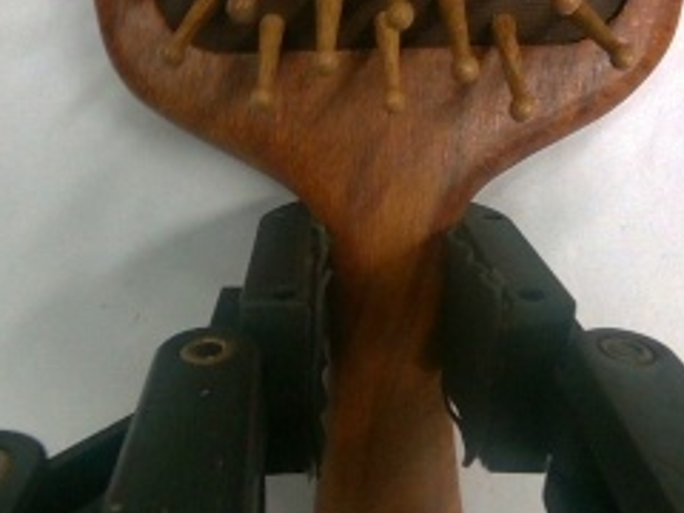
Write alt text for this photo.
A robot gripper's black jaws on either side of the handle of a wooden paddle hairbrush, against a whitish background.
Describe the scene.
A reddish-brown wooden paddle hairbrush lies against a plain, pale background, with its rounded wooden bristles at the top of the view. The gripper's two dark jaws are on either side of its handle, just below the head.
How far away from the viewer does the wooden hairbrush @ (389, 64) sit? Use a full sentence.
The wooden hairbrush @ (389, 64) appears at a camera distance of 7.0 cm.
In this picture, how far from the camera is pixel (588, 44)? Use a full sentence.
The distance from the camera to pixel (588, 44) is 7.5 cm.
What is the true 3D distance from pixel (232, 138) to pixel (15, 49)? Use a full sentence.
The direct distance between pixel (232, 138) and pixel (15, 49) works out to 4.7 cm.
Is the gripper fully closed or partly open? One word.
Open
